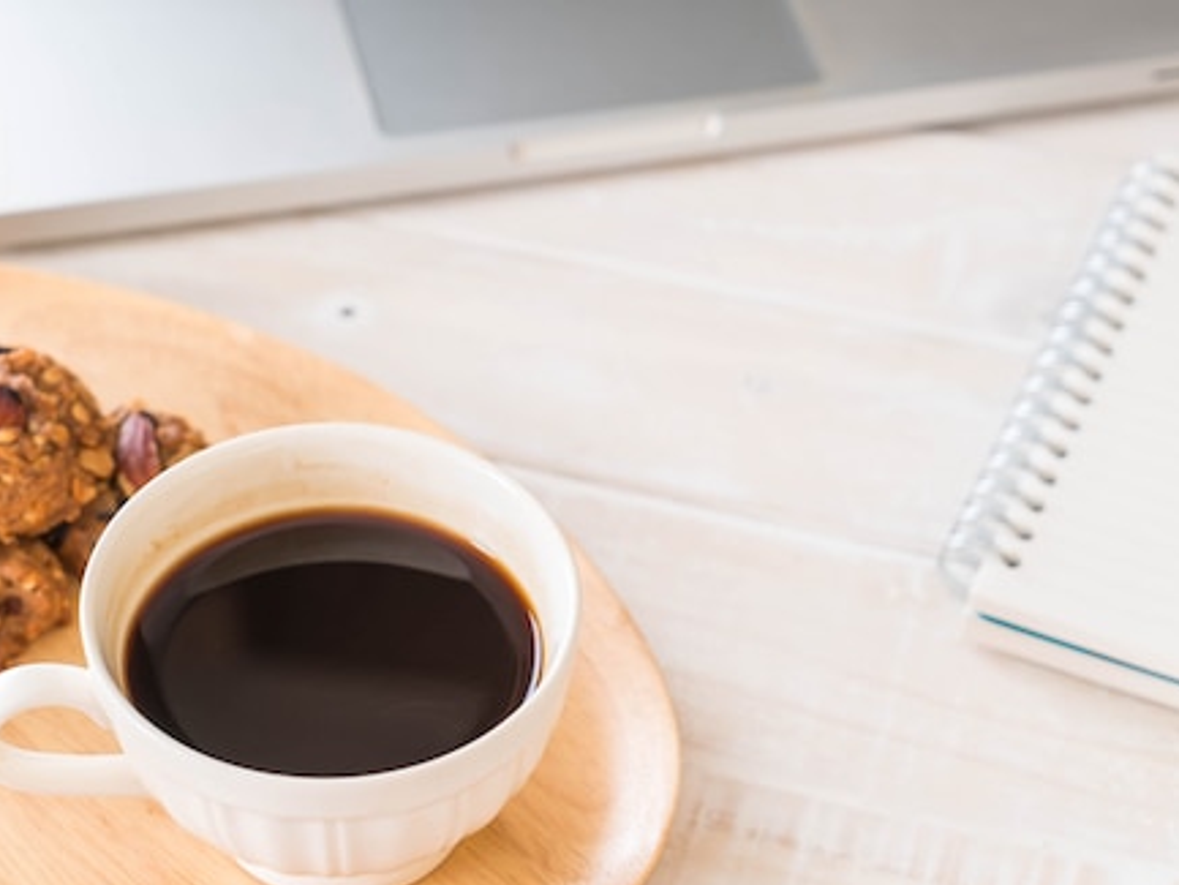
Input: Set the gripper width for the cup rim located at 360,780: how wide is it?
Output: 9.2 cm.
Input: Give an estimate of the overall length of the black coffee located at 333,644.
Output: 7.9 cm.
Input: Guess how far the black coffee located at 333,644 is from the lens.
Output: 62.8 cm.
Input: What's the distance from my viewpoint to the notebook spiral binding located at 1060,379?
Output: 74.4 cm.
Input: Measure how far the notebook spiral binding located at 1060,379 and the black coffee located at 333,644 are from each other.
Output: 20.4 cm.
